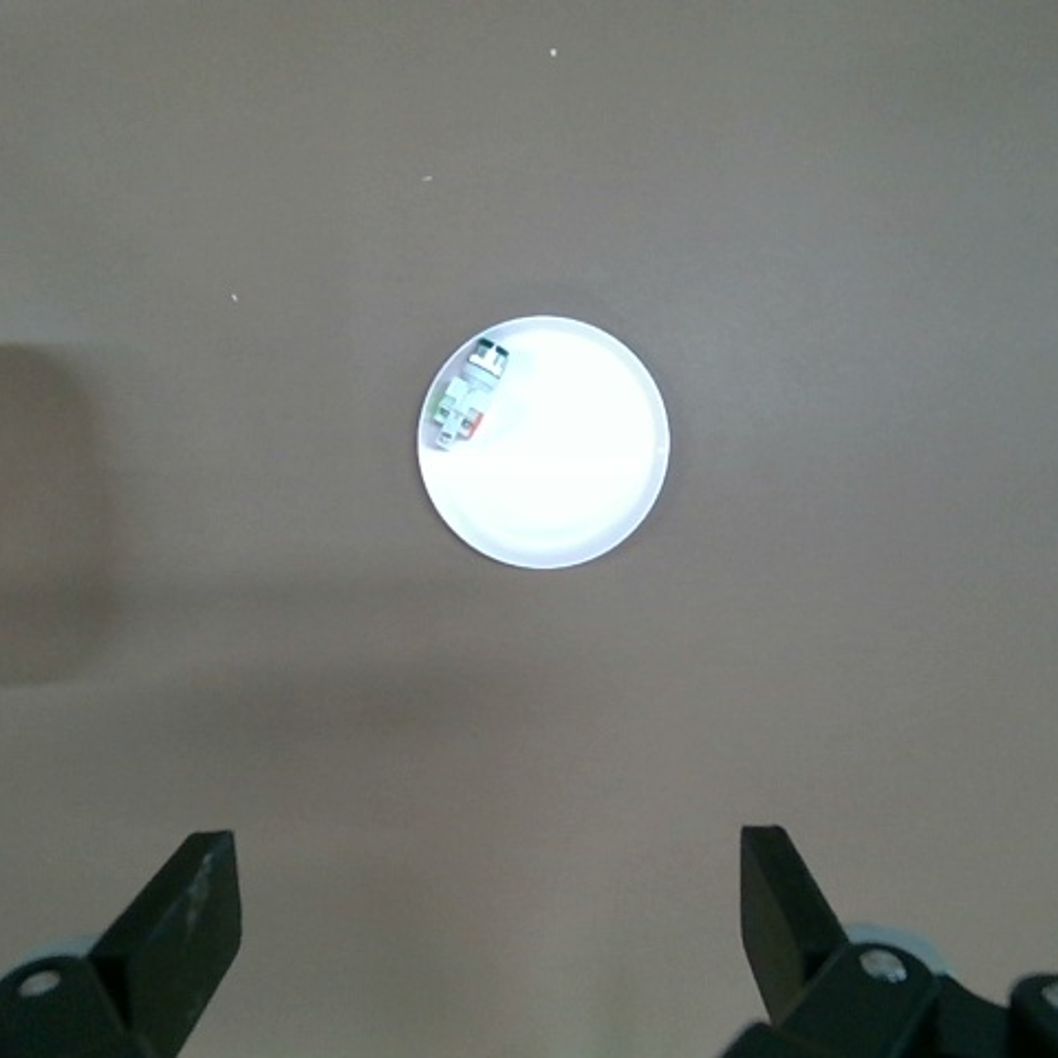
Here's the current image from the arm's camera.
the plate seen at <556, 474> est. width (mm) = 186
